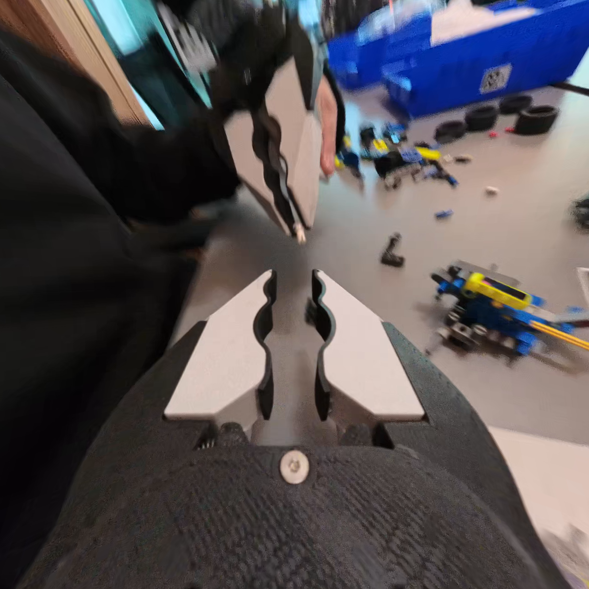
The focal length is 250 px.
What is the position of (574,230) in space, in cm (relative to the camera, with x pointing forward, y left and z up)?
(22.1, -25.0, 5.8)

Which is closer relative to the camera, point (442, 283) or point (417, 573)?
point (417, 573)

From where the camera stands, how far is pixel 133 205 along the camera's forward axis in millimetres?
343

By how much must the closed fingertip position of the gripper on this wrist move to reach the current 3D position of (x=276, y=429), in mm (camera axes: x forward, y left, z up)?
(12, 12, -105)

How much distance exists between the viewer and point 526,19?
369 millimetres

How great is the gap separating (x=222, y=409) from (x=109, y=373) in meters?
0.184

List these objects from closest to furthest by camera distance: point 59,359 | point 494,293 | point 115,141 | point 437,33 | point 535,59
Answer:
point 494,293 < point 59,359 < point 115,141 < point 535,59 < point 437,33

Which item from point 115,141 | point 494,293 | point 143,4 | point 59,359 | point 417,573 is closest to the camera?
point 417,573

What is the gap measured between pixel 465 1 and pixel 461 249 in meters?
0.641

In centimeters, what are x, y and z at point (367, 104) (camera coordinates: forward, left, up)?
(59.6, -17.6, 45.9)

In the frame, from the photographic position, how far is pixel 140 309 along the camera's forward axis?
22.8 centimetres

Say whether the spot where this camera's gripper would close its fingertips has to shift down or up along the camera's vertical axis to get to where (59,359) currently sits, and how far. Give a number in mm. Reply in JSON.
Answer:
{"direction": "down", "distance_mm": 60}

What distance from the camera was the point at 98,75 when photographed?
0.603 m

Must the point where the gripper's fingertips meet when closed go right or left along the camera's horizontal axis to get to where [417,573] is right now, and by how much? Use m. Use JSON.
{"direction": "right", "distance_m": 0.019}

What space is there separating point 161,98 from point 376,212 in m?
1.314

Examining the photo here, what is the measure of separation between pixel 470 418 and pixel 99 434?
9.1cm

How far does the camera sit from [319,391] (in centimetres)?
7.5

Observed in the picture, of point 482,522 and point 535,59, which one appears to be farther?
point 535,59

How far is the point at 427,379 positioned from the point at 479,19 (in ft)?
2.341

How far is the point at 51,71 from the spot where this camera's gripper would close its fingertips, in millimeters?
348

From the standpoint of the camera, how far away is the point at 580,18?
0.370 metres

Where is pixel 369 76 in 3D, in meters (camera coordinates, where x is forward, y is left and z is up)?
(0.669, -0.203, 0.590)

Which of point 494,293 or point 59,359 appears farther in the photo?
point 59,359

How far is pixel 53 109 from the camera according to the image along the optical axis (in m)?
0.250

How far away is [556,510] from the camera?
116mm

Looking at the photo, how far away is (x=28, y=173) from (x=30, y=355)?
5.44 inches

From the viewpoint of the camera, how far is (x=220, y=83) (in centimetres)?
18.1
